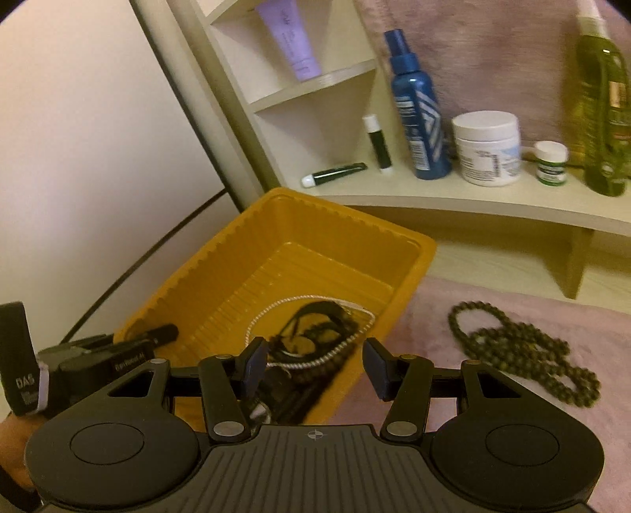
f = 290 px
Between the point at x=450, y=40 and the point at x=154, y=91, the more distant from the lens is the point at x=154, y=91.
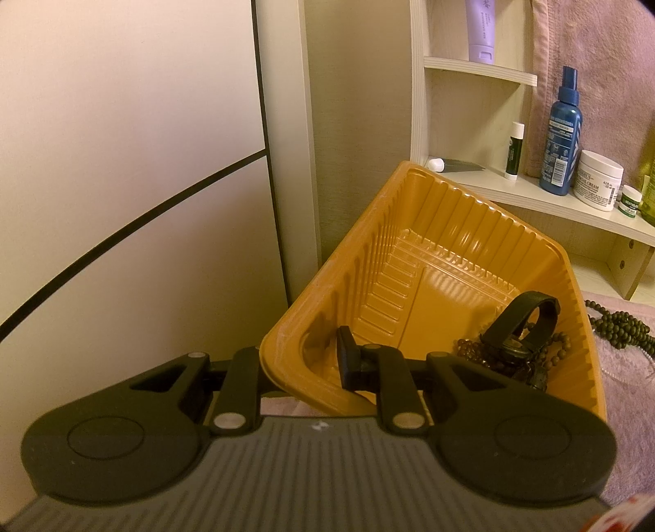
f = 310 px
Between the point at x=447, y=339 and the point at x=345, y=224, the more distant from the lens is the point at x=345, y=224.
